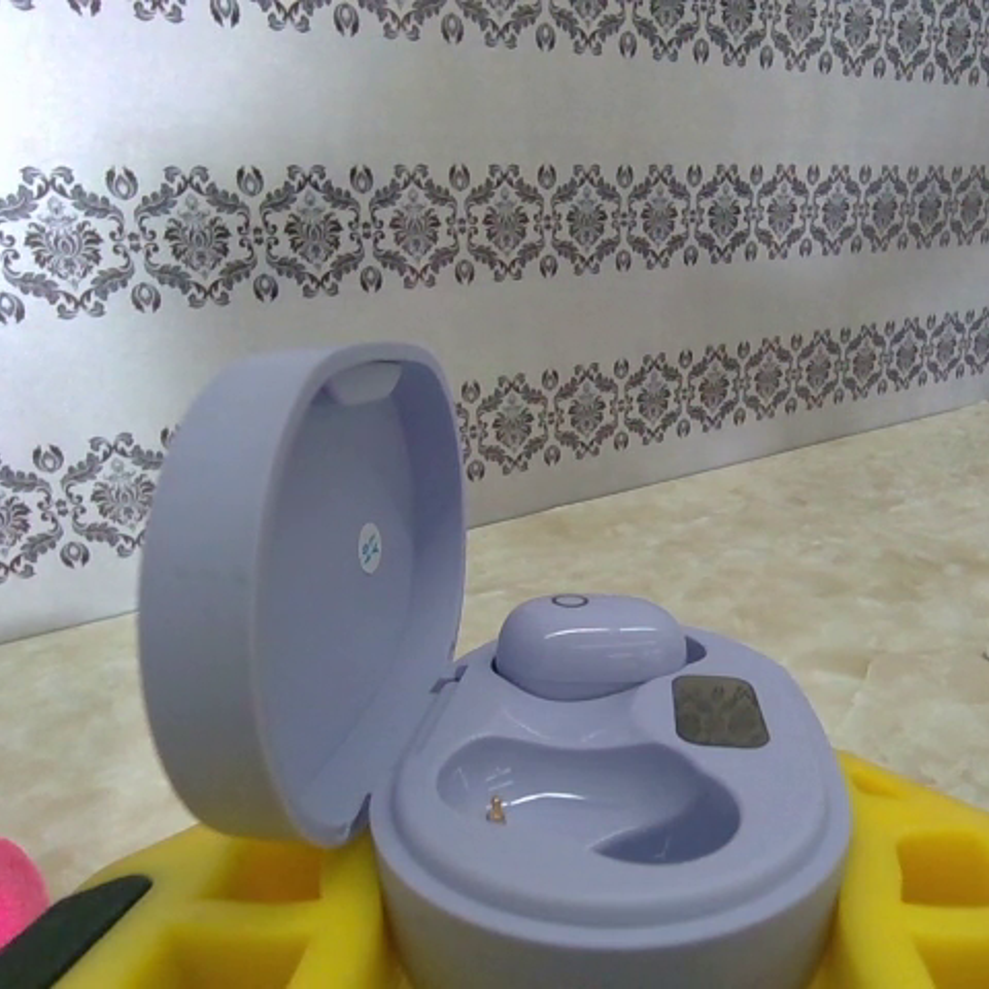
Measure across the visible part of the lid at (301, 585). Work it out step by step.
Actual size ≈ 3.6 cm
Edges: (290, 838), (312, 350)
Size in the image = √((312 − 290)² + (838 − 350)²) = 488 px
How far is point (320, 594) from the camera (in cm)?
7.6
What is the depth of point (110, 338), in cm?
41.1
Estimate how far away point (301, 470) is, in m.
0.07
